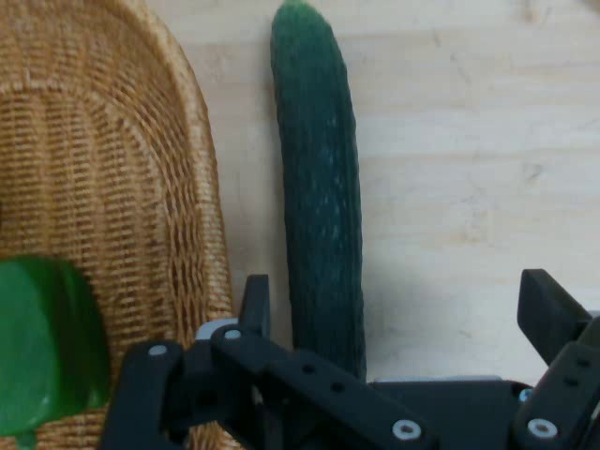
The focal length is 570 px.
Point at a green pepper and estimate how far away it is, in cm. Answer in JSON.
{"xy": [54, 366], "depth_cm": 23.5}
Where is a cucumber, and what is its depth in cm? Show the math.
Pixel: (315, 116)
Opposite edges: (285, 193), (359, 187)
Apparent span = √((359 − 285)² + (193 − 187)²) = 74 px
True span ≈ 3.5 cm
Distance = focal length × true span / apparent span = 570 × 3.5 / 74 = 27.0 cm
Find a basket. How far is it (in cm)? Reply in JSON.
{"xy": [109, 183], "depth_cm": 30.7}
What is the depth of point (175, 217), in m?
0.29
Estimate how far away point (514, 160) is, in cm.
28.4
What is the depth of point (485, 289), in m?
0.28
